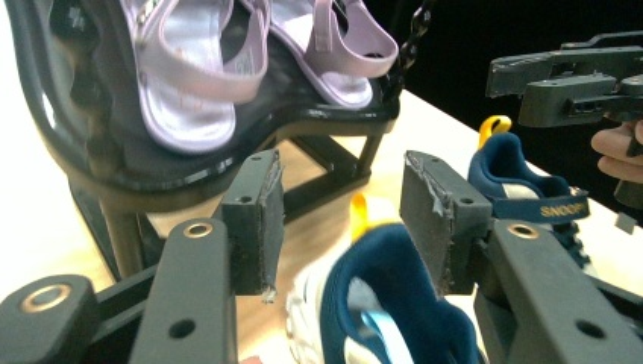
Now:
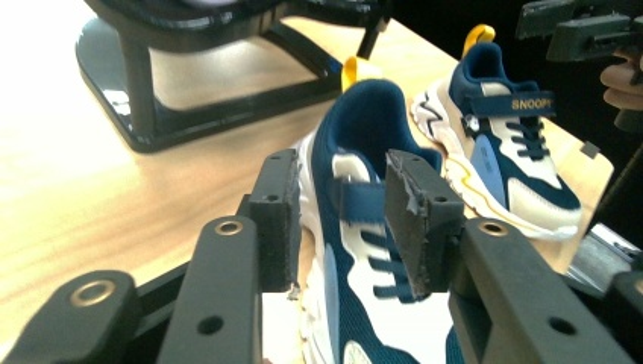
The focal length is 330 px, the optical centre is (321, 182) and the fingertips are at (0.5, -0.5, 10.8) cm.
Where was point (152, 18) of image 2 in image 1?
[137, 185]
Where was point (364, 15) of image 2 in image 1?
[369, 122]
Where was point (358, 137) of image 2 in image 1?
[373, 276]
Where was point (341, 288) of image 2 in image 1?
out of view
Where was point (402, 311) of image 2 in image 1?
out of view
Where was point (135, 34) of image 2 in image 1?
[120, 207]
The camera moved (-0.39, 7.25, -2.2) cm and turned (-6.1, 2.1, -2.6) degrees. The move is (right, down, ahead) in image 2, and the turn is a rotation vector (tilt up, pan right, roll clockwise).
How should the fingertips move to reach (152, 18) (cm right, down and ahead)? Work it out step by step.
In image 1: (137, 185)
Lens distortion: small
Corrected for the turn = (137, 185) rotated by (6.1, -2.1, 2.6) degrees = (120, 141)
Parallax in y = 141 - 18 = 123 px
Pixels from centre = 141 - 182 = -41 px
Depth = (focal length × move down - pixels from centre × move ahead) / parallax = (330 × 7.25 - (-41) × (-2.2)) / 123 = (2392.5 - 90.2) / 123 = 2302.3 / 123 = 18.7 cm
Right of the camera ≈ -9.7 cm
Down from the camera ≈ -9.4 cm
From the fingertips = (right, down, depth) - fingertips = (-9.7, -9.4, 18.7) - (0.5, -0.5, 10.8) = (-10.2, -8.9, 7.9) cm
Would the fingertips close on that exact spot? no
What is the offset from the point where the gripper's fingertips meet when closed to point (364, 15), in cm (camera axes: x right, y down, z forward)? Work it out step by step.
In image 1: (369, 122)
Lens distortion: small
Corrected for the turn = (369, 122) rotated by (6.1, -2.1, 2.6) degrees = (361, 87)
Parallax in y = 87 - 15 = 72 px
Pixels from centre = 87 - 182 = -95 px
Depth = (focal length × move down - pixels from centre × move ahead) / parallax = (330 × 7.25 - (-95) × (-2.2)) / 72 = (2392.5 - 209) / 72 = 2183.5 / 72 = 30.3 cm
Right of the camera = (x - centre x) × depth / focal length = (364 - 321) × 30.3 / 330 = 3.9 cm
Down from the camera = (y - centre y) × depth / focal length = (15 - 182) × 30.3 / 330 = -15.3 cm
From the fingertips = (right, down, depth) - fingertips = (3.9, -15.3, 30.3) - (0.5, -0.5, 10.8) = (3.4, -14.8, 19.5) cm
Would the fingertips close on that exact spot? no
